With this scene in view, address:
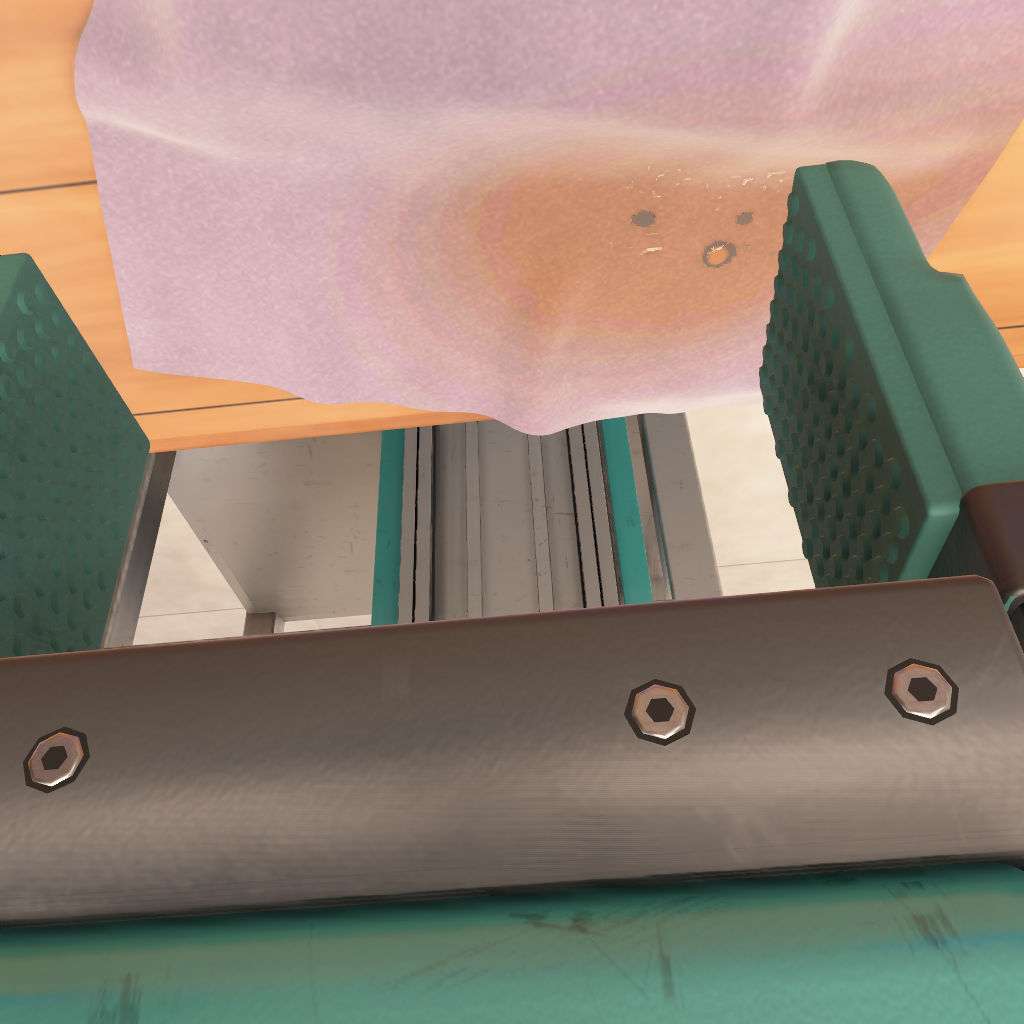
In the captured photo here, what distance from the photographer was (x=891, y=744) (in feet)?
0.199

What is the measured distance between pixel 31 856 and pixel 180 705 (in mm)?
13

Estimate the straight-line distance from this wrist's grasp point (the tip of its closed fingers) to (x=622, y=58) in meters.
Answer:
0.161

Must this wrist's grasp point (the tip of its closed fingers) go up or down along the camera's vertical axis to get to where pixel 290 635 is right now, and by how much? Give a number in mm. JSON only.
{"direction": "down", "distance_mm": 36}

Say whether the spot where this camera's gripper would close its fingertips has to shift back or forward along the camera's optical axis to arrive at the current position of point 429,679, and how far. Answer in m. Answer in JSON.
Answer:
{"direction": "back", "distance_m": 0.061}

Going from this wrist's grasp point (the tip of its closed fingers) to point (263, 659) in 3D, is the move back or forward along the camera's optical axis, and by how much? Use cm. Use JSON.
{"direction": "back", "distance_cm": 5.9}

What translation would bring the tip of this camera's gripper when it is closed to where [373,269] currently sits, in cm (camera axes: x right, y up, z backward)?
(-3.9, 6.2, -20.9)

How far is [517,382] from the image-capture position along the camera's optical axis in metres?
0.380

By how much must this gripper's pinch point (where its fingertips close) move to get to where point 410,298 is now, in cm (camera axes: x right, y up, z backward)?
(-2.7, 5.5, -22.0)

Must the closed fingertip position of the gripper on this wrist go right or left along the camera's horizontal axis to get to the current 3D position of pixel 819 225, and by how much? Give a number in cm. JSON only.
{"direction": "right", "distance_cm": 4.6}

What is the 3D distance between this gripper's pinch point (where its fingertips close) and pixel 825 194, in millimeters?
54

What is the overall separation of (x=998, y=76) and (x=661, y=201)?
10.8cm

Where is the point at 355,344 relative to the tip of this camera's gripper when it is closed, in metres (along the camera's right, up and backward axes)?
(-0.051, 0.040, -0.238)

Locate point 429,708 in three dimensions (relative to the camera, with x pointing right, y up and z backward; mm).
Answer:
(-6, -14, -65)

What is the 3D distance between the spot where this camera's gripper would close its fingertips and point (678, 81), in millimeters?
168

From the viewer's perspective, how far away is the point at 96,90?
26.9 centimetres

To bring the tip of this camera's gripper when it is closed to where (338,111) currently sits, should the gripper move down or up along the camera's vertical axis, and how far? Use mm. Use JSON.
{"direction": "up", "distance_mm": 89}

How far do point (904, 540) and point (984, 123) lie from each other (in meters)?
0.273

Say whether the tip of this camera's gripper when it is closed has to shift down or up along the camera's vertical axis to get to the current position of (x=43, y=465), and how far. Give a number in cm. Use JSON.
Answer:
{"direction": "down", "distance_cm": 2.1}

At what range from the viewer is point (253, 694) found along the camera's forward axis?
0.068 metres
